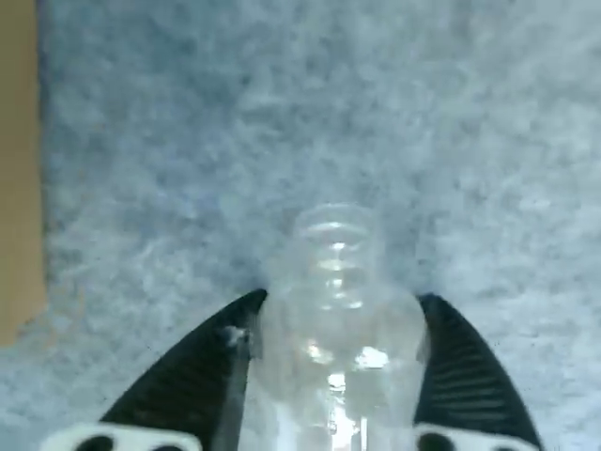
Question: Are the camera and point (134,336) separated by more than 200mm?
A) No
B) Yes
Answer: A) No

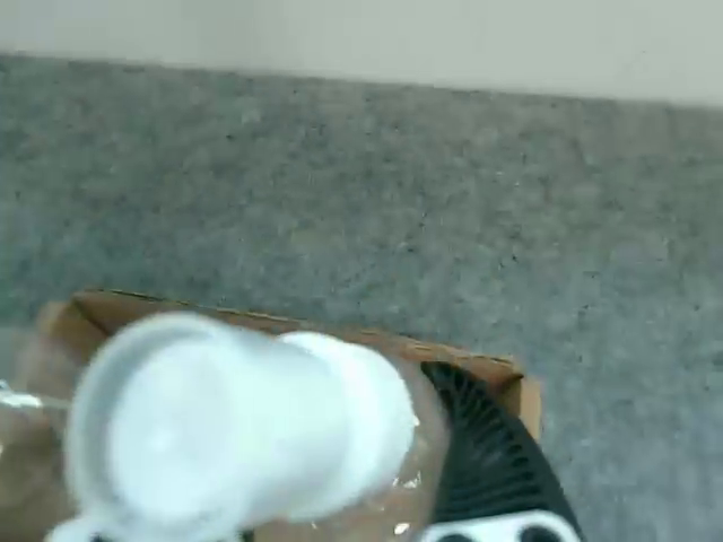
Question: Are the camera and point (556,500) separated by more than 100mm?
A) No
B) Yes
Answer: A) No

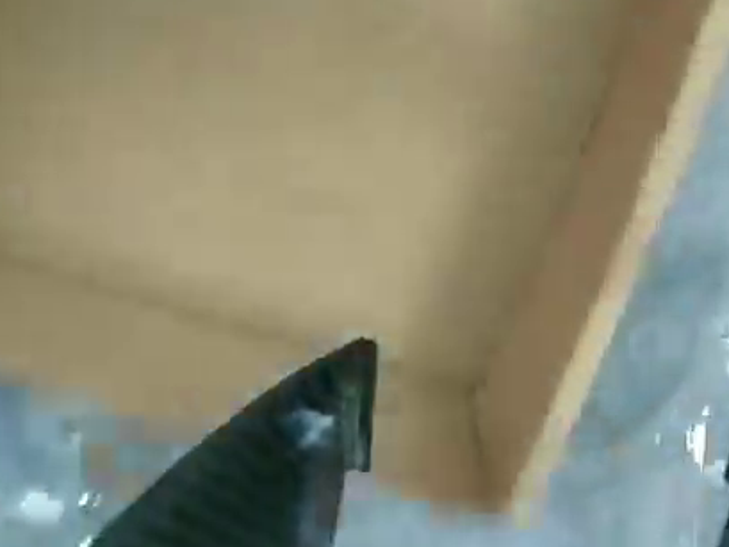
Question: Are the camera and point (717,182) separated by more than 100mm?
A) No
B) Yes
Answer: B) Yes

